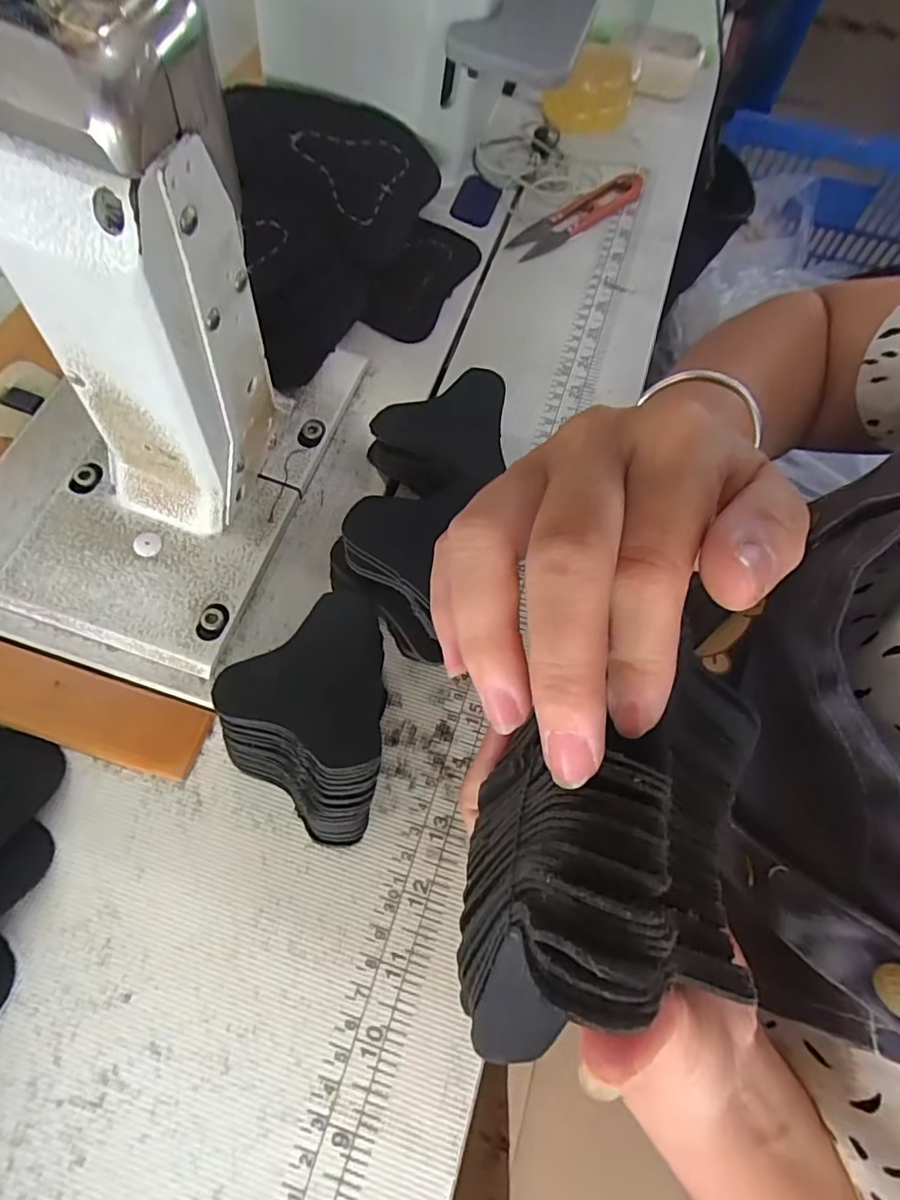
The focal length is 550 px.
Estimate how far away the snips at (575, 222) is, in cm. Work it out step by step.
Opposite edges: (508, 249), (640, 173)
Physical size ≈ 10.8 cm
Apparent size = √((640 − 508)² + (249 − 173)²) = 152 px
Distance from the camera = focal length × physical size / apparent size = 550 × 10.8 / 152 = 39.1 cm
